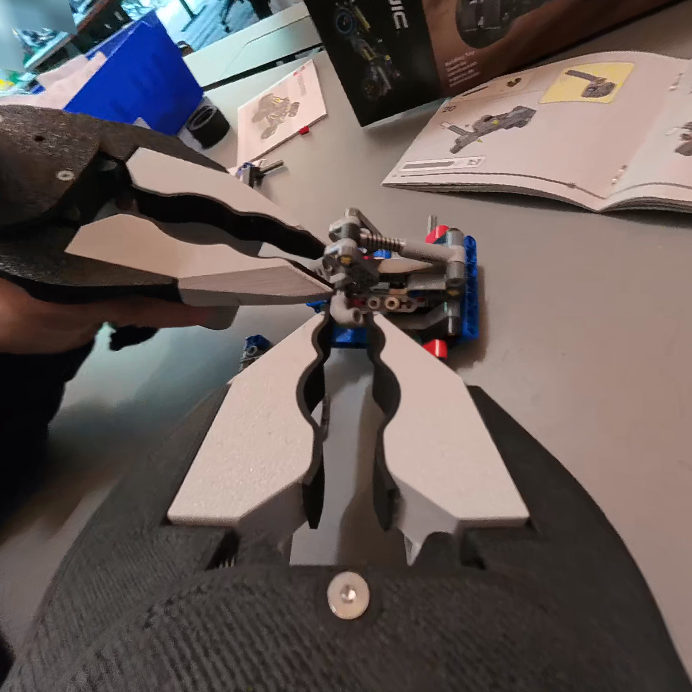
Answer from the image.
Input: Depth reading at point x=107, y=378? Report lengths in centimetres. Number only.
Output: 29.4
Input: the camera and point x=32, y=169 less than 30 centimeters apart?
Output: yes
Input: When you look at this photo, can you tell me which of the two, point x=616, y=285 or point x=215, y=138, is positioned farther away from the camera that took it?
Output: point x=215, y=138
Input: Taking point x=454, y=389 as the reference, how far behind it is point x=143, y=367 in depth? Report lengths in centimetres. Number only.
Output: 18.5
Input: How much distance lies between point x=107, y=378 and point x=616, y=285, point to point? Report lengths in centimetres. Number only.
Output: 34.5
Input: How long would a straight line from point x=32, y=169 to point x=215, y=138 be? Report lengths in centimetres. Number only.
Output: 34.0
Input: How far away from the viewer does point x=594, y=472 sit? Report lengths in centimetres. Number only.
Output: 12.2
